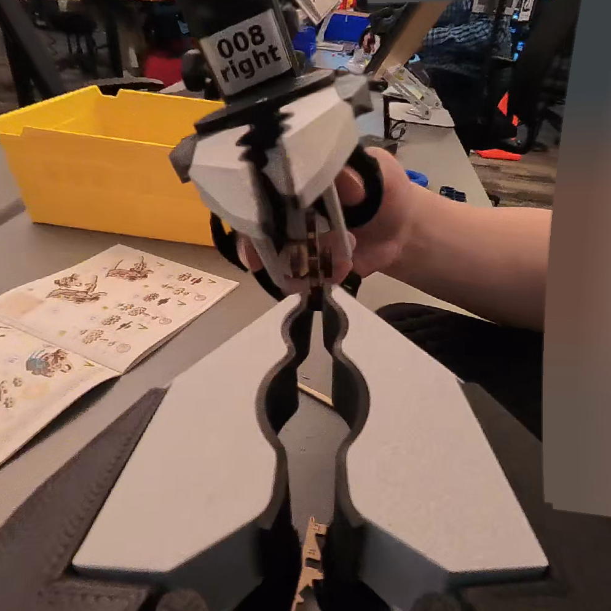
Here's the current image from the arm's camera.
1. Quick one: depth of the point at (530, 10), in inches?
142.0 inches
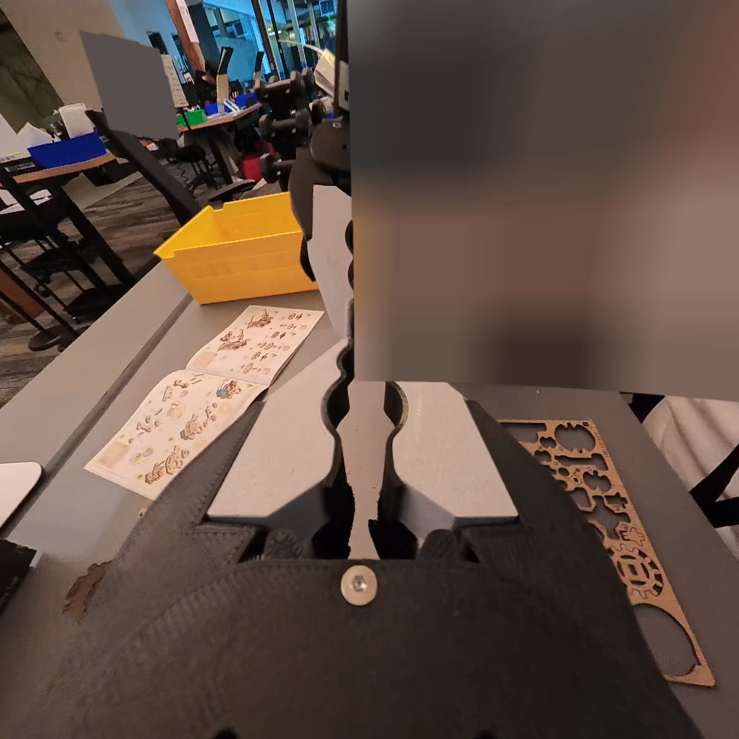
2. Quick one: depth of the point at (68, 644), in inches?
8.6 inches
